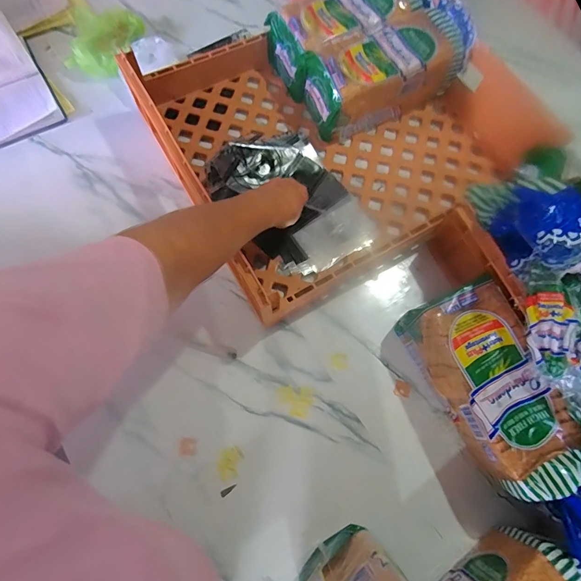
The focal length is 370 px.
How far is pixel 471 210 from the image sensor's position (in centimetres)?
51.4

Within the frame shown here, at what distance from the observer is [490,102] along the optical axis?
2.209ft

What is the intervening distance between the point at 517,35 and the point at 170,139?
0.895 metres

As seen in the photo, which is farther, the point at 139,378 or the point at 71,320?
the point at 139,378

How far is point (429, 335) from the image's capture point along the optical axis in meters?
0.496

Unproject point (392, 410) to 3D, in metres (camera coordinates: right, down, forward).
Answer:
(0.152, 0.177, 0.537)

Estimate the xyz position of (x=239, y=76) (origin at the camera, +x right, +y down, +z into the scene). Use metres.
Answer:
(-0.100, -0.423, 0.737)

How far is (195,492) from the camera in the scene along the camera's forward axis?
0.485 m

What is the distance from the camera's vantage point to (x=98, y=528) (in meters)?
0.218

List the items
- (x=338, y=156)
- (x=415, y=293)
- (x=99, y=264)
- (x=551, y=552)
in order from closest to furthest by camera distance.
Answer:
(x=99, y=264)
(x=551, y=552)
(x=415, y=293)
(x=338, y=156)

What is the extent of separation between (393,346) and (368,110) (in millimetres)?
433

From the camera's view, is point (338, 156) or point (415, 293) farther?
point (338, 156)

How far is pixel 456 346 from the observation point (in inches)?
18.17

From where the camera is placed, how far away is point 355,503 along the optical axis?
19.65 inches

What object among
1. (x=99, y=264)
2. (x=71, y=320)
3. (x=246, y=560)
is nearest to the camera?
(x=71, y=320)

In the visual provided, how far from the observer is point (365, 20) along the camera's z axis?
2.173 feet

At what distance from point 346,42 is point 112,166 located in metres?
0.470

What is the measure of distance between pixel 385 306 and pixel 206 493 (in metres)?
0.374

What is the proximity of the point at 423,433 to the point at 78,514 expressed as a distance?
456mm

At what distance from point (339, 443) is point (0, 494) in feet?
1.418

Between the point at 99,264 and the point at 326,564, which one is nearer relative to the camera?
the point at 99,264

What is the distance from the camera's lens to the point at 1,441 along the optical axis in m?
0.164

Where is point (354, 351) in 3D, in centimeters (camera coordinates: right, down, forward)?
(9.9, 9.5, 56.2)
